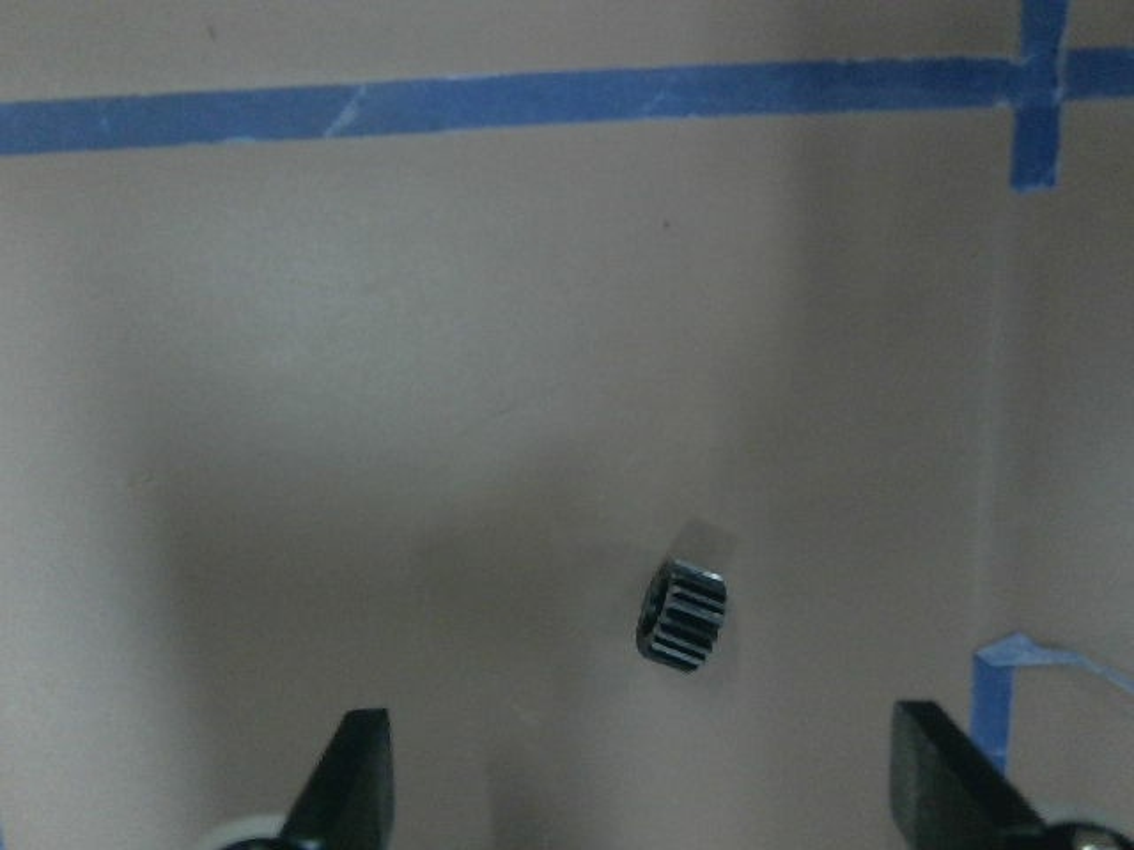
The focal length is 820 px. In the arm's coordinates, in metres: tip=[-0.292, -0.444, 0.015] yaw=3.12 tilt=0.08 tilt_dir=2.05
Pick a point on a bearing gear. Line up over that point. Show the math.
Bearing gear: pixel (684, 613)
Going straight down, the gripper lands at: (620, 650)
Offset right in the image: about 0.013 m
Offset up in the image: about 0.012 m
Image right, in the arm's axes = (cos(yaw), sin(yaw)) = (cos(3.12), sin(3.12)) = (-1.000, 0.022)
Image up, in the arm's axes = (-sin(yaw), cos(yaw)) = (-0.022, -1.000)
Move = offset right * image right + offset up * image up = 0.013 * (-1.000, 0.022) + 0.012 * (-0.022, -1.000) = (-0.013, -0.012) m
Goal = tip + move = (-0.292, -0.444) + (-0.013, -0.012) = (-0.305, -0.456) m
Length of the move = sqrt((-0.013)^2 + (-0.012)^2) = 0.018 m
Lined up already (within 0.02 m)? 0.018 < 0.02, so yes
